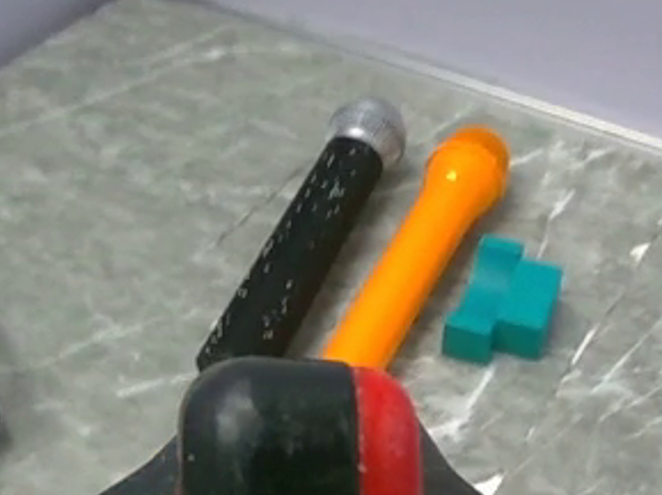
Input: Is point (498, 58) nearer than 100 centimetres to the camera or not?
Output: Yep
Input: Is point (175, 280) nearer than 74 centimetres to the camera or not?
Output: Yep
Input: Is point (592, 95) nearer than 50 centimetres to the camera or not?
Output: Nope
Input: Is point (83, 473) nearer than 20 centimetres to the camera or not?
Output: Nope
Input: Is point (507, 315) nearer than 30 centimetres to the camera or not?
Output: Nope
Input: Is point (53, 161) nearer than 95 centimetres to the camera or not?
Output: Yep
